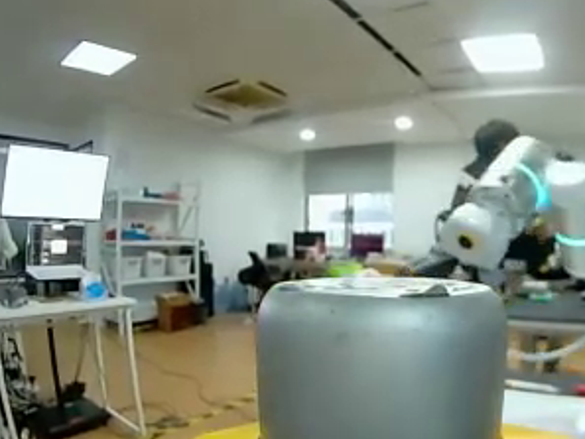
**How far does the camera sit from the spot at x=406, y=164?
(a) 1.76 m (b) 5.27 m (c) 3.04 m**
b

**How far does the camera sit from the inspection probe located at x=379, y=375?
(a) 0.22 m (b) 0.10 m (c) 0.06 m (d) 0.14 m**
c

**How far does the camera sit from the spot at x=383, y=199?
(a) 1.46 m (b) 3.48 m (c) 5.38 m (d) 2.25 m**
c

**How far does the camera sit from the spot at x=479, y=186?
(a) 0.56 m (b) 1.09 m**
a

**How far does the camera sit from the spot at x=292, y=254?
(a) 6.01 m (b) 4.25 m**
a

